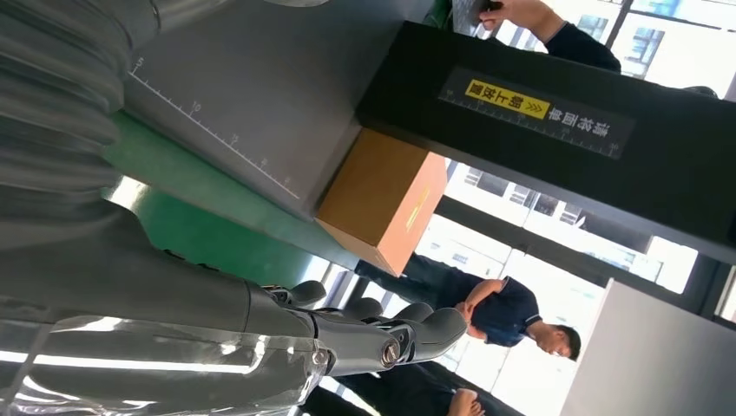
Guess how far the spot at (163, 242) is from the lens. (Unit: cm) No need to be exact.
39 centimeters.

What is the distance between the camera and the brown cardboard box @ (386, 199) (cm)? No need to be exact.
50 centimeters.

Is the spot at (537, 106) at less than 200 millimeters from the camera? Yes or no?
No.

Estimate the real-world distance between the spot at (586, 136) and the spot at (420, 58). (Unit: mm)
211 millimeters.

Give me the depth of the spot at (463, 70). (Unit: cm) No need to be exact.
44 centimeters.

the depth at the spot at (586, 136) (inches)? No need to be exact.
15 inches.

